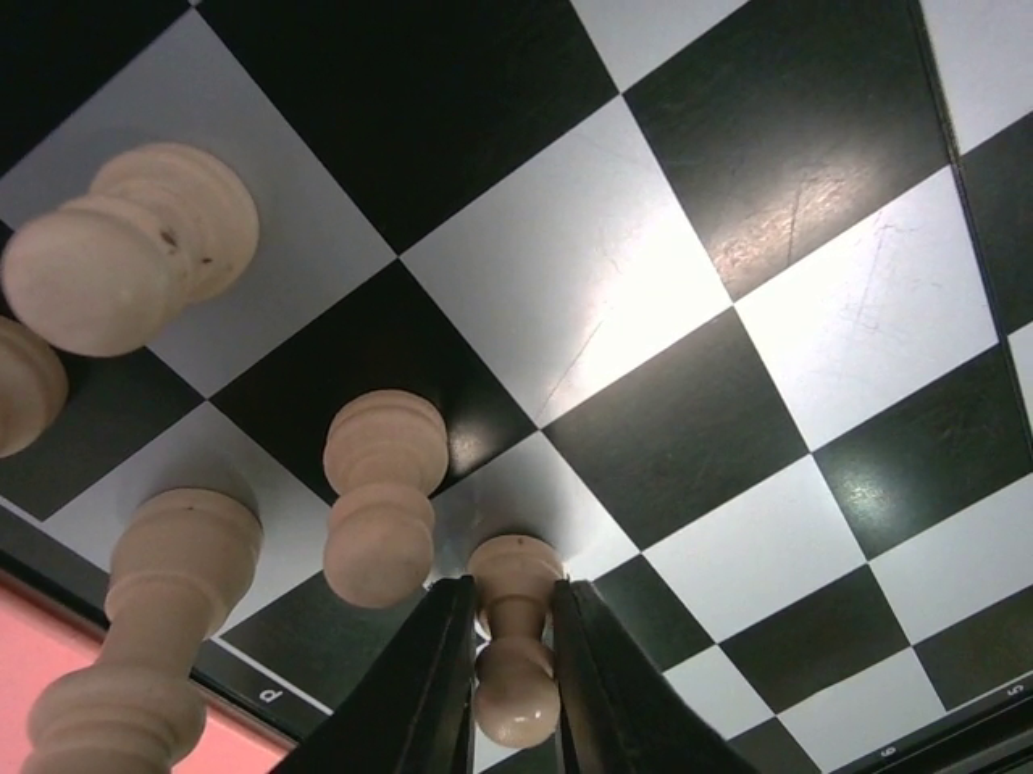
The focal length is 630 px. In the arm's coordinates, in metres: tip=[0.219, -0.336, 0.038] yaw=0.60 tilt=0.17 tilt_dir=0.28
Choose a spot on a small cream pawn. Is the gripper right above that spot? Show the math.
Small cream pawn: at (158, 237)
Spot straight below the gripper: (515, 617)
Offset right in the picture ≈ -0.032 m
Offset up in the picture ≈ 0.062 m
Picture right, in the arm's axes = (cos(yaw), sin(yaw)) = (cos(0.60), sin(0.60)) = (0.825, 0.565)
Picture up, in the arm's axes = (-sin(yaw), cos(yaw)) = (-0.565, 0.825)
Move = offset right · picture right + offset up · picture up = -0.032 · (0.825, 0.565) + 0.062 · (-0.565, 0.825) = (-0.061, 0.033) m
Target = tip + move = (0.219, -0.336) + (-0.061, 0.033) = (0.158, -0.303) m
Length of the move = √((-0.061)² + 0.033²) = 0.069 m
Lined up (within 0.02 m)? 0.069 ≥ 0.02, so no
